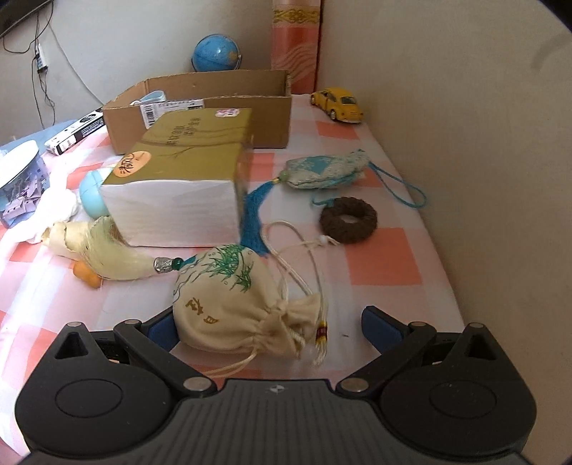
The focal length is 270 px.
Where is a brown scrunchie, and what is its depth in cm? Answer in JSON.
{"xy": [348, 220], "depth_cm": 20.6}
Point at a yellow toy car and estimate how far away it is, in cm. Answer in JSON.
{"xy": [337, 104], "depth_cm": 35.0}
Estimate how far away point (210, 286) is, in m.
0.12
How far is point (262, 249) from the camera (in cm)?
18.8
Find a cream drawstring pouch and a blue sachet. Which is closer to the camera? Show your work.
Cream drawstring pouch: pixel (232, 300), depth ~ 11.6 cm
Blue sachet: pixel (321, 171), depth ~ 22.0 cm
Comparison: 11.6 < 22.0
Closer: cream drawstring pouch
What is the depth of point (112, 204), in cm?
15.6
